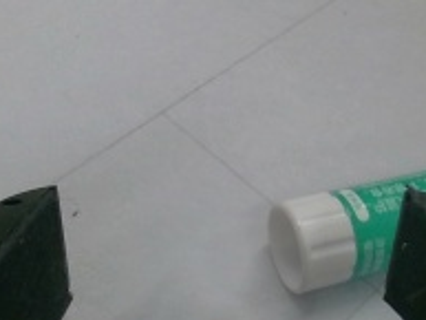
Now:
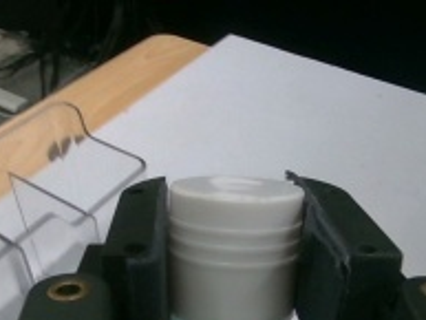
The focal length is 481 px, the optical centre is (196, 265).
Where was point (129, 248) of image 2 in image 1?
on the gripper
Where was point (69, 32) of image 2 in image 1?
out of view
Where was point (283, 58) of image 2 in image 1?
out of view
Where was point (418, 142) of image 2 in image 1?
out of view
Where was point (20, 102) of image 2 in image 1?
out of view
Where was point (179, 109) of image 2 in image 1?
out of view
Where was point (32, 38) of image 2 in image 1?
out of view
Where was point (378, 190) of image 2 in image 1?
out of view
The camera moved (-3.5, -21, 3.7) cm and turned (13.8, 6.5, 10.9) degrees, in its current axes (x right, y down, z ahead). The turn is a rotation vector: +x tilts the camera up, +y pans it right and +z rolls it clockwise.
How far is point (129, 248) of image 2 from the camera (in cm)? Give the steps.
Match in image 1: it moves with the camera, so can't triangulate
Depth: about 8.4 cm
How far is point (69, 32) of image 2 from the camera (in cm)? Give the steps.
Match in image 1: out of view, so can't triangulate
Depth: about 170.7 cm
